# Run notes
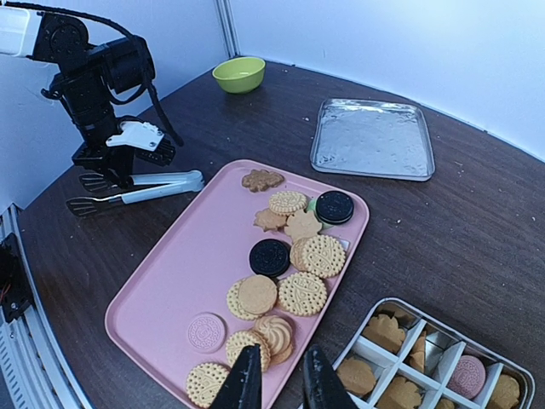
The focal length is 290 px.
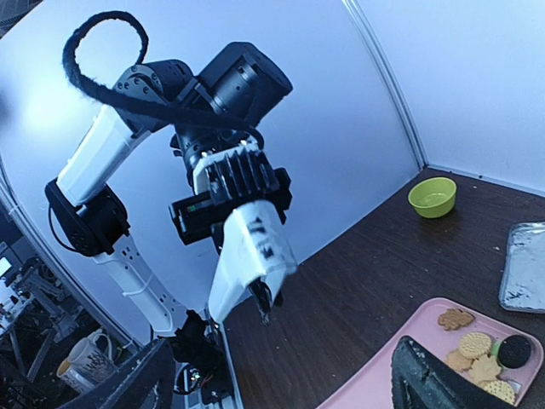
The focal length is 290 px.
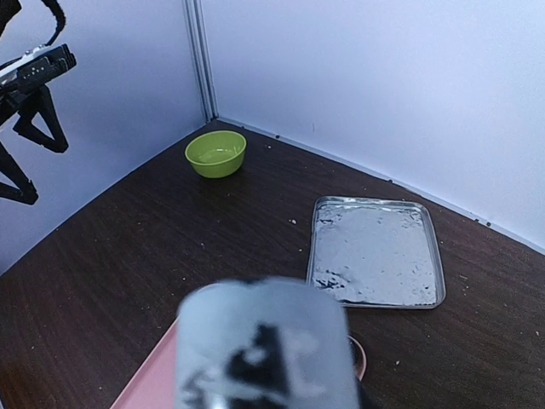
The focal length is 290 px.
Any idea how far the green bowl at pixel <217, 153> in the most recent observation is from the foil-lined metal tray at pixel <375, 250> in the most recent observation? approx. 348 mm
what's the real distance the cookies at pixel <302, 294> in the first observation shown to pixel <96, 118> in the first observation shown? approx. 329 mm
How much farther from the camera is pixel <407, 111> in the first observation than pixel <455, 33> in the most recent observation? 171 mm
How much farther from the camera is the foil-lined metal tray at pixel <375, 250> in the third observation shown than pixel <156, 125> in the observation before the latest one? 140 mm
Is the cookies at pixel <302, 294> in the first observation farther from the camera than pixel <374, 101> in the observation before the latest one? nope
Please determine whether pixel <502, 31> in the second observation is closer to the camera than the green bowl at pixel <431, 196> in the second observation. yep
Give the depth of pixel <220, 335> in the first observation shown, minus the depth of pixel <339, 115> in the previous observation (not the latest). -441 mm
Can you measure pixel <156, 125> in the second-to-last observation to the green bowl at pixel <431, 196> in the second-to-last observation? approx. 605 mm
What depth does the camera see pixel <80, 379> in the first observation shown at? approx. 244 mm
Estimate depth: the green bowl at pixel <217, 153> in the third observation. approx. 558 mm
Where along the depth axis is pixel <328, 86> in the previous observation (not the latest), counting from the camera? approx. 686 mm
